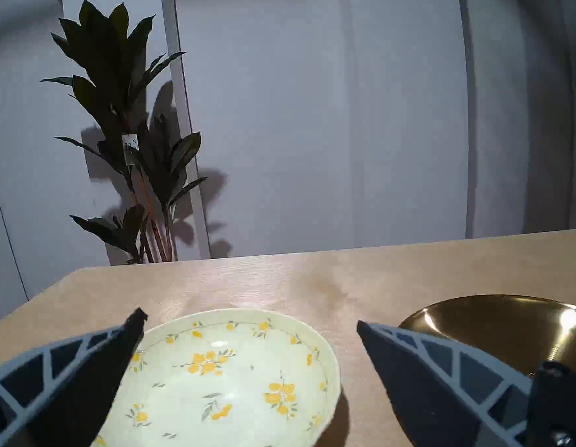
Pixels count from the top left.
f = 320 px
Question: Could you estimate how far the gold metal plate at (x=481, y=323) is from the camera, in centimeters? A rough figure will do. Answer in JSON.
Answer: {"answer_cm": 28}

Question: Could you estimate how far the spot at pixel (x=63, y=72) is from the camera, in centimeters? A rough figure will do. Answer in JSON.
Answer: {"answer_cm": 148}

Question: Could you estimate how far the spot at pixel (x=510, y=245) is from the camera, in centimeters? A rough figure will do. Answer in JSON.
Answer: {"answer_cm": 48}

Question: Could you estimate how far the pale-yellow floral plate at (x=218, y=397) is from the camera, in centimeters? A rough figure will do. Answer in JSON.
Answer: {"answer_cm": 22}

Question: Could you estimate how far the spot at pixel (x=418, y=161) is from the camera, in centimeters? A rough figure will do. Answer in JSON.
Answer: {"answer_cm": 146}

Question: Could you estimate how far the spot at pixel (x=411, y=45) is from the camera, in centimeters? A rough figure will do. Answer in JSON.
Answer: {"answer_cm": 134}

